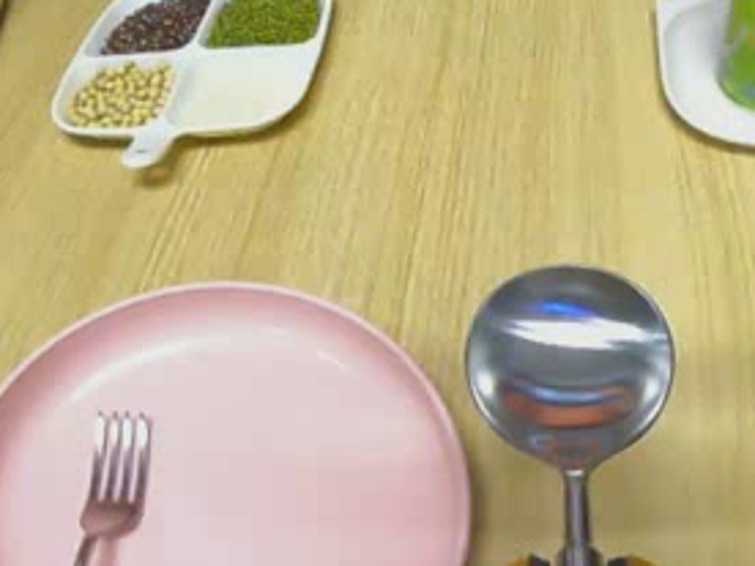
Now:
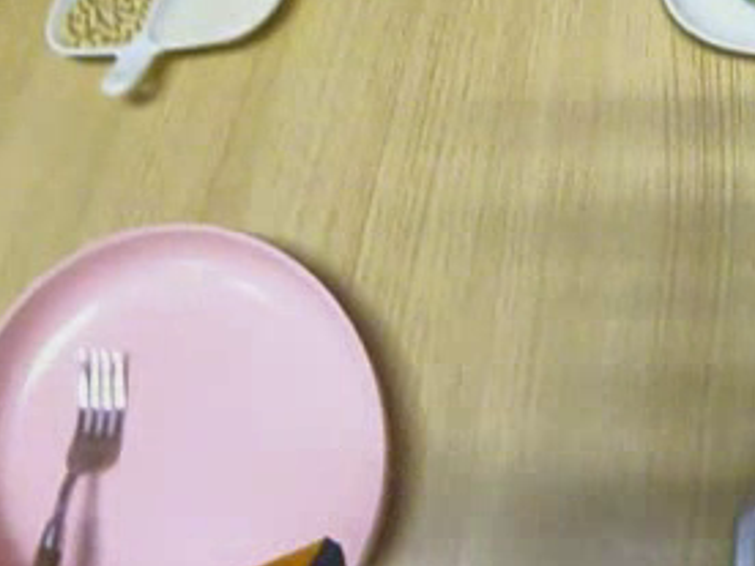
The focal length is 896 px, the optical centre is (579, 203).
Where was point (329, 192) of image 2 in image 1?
[364, 268]
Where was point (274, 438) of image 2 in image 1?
[330, 494]
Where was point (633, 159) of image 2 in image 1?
[655, 236]
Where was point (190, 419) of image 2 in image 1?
[226, 480]
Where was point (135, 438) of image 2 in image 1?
[158, 503]
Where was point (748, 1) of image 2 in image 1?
[740, 104]
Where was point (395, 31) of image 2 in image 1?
[414, 126]
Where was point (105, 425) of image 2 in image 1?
[123, 489]
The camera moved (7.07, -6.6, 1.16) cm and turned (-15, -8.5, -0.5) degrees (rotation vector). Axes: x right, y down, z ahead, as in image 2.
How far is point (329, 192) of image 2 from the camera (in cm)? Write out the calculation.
In image 1: (364, 268)
Lens distortion: too large to triangulate
Depth ≈ 37.6 cm
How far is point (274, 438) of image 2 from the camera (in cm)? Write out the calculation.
In image 1: (330, 494)
Lens distortion: too large to triangulate
Depth ≈ 31.7 cm
